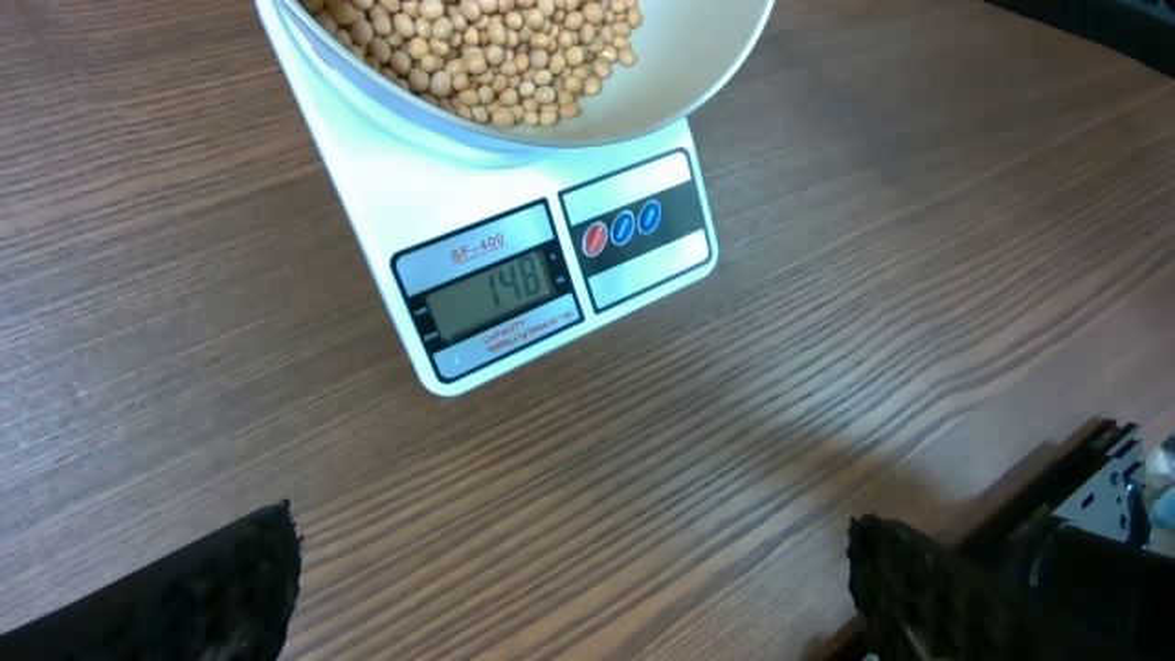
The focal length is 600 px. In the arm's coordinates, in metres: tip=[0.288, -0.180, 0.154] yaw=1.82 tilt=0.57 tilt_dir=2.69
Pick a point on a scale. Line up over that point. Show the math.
Scale: pixel (527, 241)
Going straight down, the gripper lands at: (432, 399)
Error right in the picture ≈ 0.035 m
Error up in the picture ≈ 0.065 m
Picture right, in the arm's axes = (cos(yaw), sin(yaw)) = (cos(1.82), sin(1.82)) = (-0.247, 0.969)
Picture up, in the arm's axes = (-sin(yaw), cos(yaw)) = (-0.969, -0.247)
Move = error right * picture right + error up * picture up = 0.035 * (-0.247, 0.969) + 0.065 * (-0.969, -0.247) = (-0.072, 0.018) m
New position = tip + move = (0.288, -0.180) + (-0.072, 0.018) = (0.216, -0.162) m
Length of the move = sqrt((-0.072)^2 + 0.018^2) = 0.074 m
Lined up before the move (within 0.02 m)? 0.074 >= 0.02, so no
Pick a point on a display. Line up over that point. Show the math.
Display: pixel (480, 302)
Going straight down, the gripper lands at: (432, 399)
Error right in the picture ≈ 0.016 m
Error up in the picture ≈ 0.040 m
Picture right, in the arm's axes = (cos(yaw), sin(yaw)) = (cos(1.82), sin(1.82)) = (-0.247, 0.969)
Picture up, in the arm's axes = (-sin(yaw), cos(yaw)) = (-0.969, -0.247)
Move = error right * picture right + error up * picture up = 0.016 * (-0.247, 0.969) + 0.040 * (-0.969, -0.247) = (-0.043, 0.006) m
New position = tip + move = (0.288, -0.180) + (-0.043, 0.006) = (0.245, -0.174) m
Length of the move = sqrt((-0.043)^2 + 0.006^2) = 0.043 m
Lined up before the move (within 0.02 m)? 0.043 >= 0.02, so no
